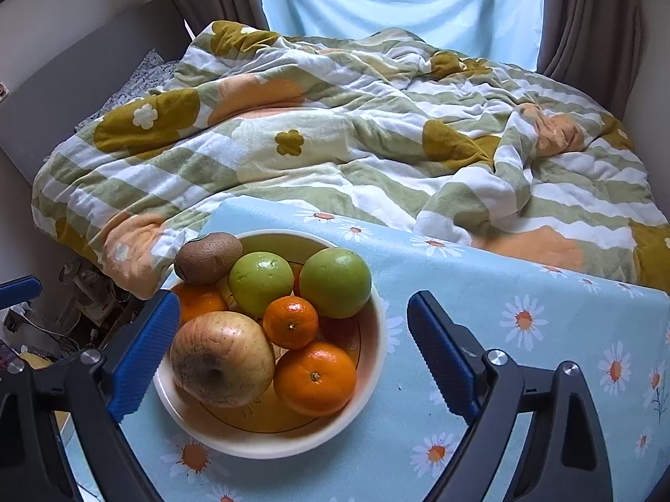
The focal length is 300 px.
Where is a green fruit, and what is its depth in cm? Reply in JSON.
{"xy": [334, 281], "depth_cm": 20.1}
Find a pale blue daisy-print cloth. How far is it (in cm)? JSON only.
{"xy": [502, 316], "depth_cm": 20.9}
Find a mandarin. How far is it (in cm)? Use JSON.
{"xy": [315, 378], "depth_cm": 17.4}
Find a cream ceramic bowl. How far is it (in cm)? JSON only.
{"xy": [259, 430], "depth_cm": 19.0}
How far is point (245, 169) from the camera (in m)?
0.67
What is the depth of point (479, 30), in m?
0.93
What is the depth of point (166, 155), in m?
0.71
